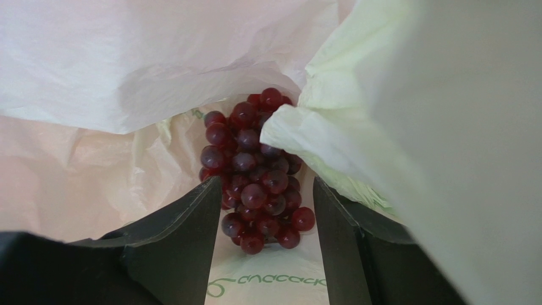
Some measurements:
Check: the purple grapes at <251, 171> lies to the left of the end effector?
Yes.
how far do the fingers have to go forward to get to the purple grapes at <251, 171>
47 millimetres.
